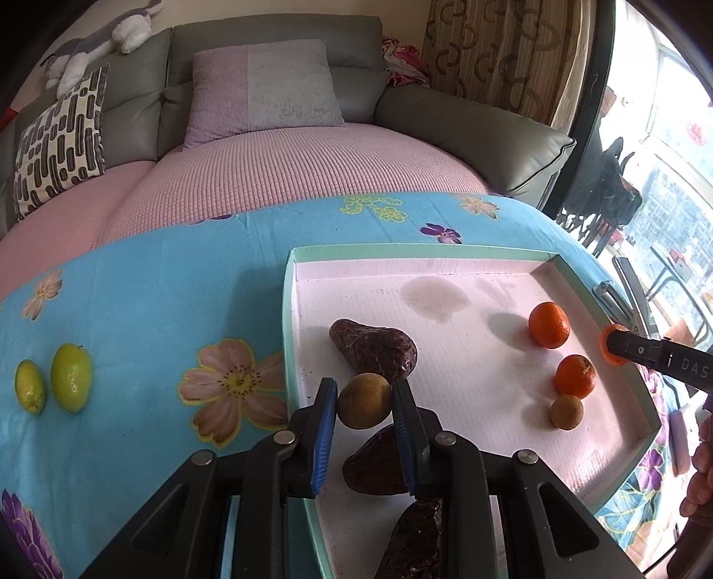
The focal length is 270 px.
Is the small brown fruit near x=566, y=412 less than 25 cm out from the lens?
yep
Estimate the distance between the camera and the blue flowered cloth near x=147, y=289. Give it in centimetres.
18.4 cm.
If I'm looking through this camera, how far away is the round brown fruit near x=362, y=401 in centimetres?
It's 10.9 cm away.
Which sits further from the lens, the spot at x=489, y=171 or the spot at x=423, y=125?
The spot at x=423, y=125 is more distant.
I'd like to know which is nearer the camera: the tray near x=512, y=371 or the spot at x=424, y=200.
I'd say the tray near x=512, y=371.
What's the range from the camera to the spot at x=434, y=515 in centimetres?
It's 8.7 cm away.
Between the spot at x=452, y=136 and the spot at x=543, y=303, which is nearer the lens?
It looks like the spot at x=543, y=303 is nearer.
